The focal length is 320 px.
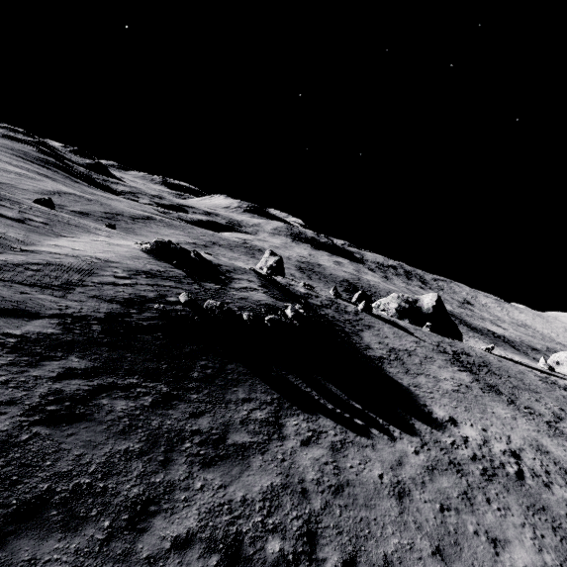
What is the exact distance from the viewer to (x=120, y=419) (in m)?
8.77

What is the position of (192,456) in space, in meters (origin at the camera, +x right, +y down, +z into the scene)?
(-2.57, 4.86, 8.83)

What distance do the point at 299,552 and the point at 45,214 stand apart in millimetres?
27672

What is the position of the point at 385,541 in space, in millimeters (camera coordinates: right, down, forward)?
(2772, 7088, 8844)

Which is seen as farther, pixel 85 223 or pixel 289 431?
pixel 85 223

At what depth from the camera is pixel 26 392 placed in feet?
26.5

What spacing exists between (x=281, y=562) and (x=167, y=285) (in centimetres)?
1453

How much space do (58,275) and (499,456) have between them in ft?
77.0

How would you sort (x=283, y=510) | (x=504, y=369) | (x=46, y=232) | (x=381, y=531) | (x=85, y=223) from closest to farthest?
(x=283, y=510)
(x=381, y=531)
(x=46, y=232)
(x=85, y=223)
(x=504, y=369)

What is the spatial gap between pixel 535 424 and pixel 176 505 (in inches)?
1032

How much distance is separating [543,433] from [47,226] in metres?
36.1

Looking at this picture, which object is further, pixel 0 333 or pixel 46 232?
pixel 46 232

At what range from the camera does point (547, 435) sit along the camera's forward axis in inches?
855

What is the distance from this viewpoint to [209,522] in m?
7.25

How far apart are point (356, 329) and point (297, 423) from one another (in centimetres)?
1810

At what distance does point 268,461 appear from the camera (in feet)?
32.7

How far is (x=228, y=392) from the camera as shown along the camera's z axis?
1252 cm

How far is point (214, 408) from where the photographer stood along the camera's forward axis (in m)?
11.3

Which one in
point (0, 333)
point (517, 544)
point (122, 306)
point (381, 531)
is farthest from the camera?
point (122, 306)

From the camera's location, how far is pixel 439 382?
79.8ft

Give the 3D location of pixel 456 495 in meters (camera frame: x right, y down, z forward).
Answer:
(6.41, 7.89, 12.08)

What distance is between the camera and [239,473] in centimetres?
901
